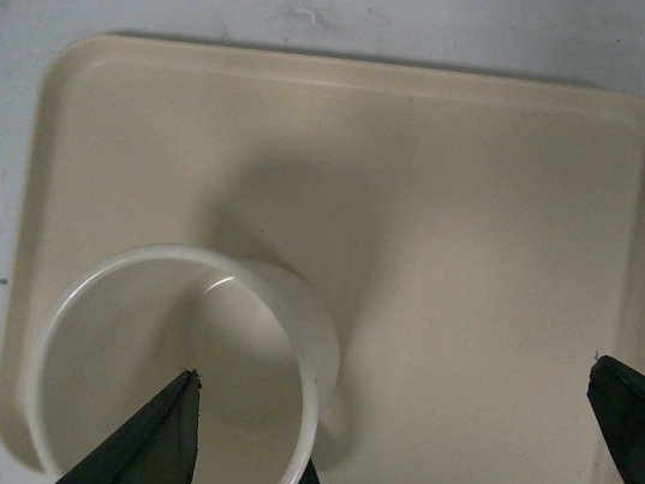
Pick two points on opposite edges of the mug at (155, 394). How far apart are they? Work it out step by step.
Physical size: about 9.7 cm
Edges: (26, 383), (320, 409)
Apparent size = sqrt((320 - 26)^2 + (409 - 383)^2) = 295 px
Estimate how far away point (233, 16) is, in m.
0.238
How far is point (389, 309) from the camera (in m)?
0.224
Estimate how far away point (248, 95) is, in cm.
23.6
